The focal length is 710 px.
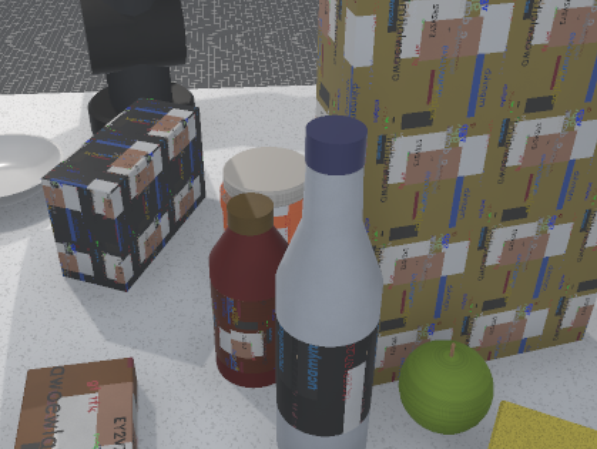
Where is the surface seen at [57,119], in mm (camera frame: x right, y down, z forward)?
(-287, -126, 845)

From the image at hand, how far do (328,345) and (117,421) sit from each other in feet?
0.521

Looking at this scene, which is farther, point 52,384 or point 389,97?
point 52,384

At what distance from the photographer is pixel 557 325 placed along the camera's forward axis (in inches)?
21.01

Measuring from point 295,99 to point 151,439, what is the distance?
0.529 m

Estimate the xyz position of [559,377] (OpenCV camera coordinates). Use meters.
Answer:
(0.191, 0.112, 0.523)

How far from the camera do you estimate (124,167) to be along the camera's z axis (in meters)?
0.564

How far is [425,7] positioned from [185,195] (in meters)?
0.363

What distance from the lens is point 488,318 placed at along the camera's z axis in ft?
1.660

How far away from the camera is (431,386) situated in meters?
0.450

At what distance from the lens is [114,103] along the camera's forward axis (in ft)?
2.587

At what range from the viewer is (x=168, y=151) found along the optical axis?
613 mm

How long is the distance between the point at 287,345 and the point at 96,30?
45.3 cm

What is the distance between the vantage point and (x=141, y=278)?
60.7cm

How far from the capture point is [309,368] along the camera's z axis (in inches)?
15.62
